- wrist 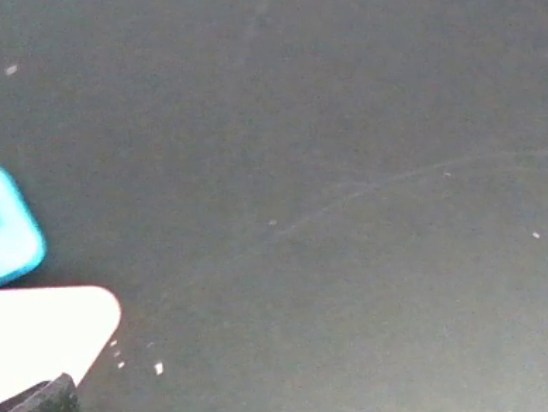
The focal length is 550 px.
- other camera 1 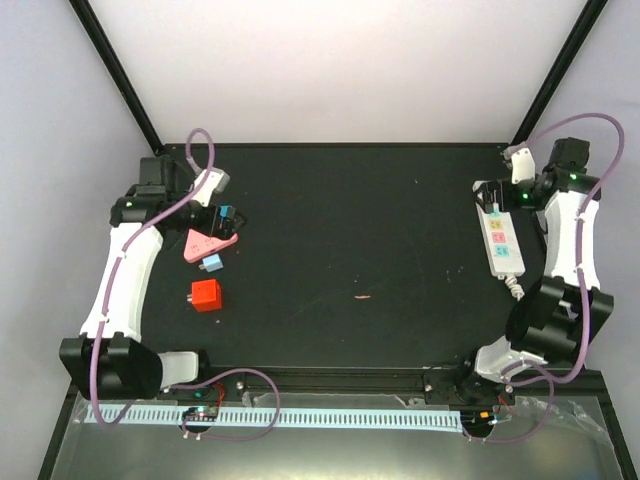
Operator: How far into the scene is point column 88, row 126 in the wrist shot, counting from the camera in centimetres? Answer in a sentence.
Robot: Point column 88, row 126 in the wrist shot sits about 35.4 cm away.
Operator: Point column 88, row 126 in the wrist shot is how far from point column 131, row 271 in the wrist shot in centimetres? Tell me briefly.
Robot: 9.5 cm or so.
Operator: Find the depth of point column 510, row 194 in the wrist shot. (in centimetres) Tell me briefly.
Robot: Somewhere near 36.9 cm.
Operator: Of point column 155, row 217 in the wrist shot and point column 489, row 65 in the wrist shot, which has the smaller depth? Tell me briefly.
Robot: Closer: point column 155, row 217 in the wrist shot
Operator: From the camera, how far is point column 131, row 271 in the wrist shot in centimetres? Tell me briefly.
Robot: 33.0 cm from the camera.
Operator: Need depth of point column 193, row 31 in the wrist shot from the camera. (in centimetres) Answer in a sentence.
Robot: It's 38.1 cm away.
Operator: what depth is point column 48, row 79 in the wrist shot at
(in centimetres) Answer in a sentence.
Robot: It's roughly 36.1 cm from the lens.
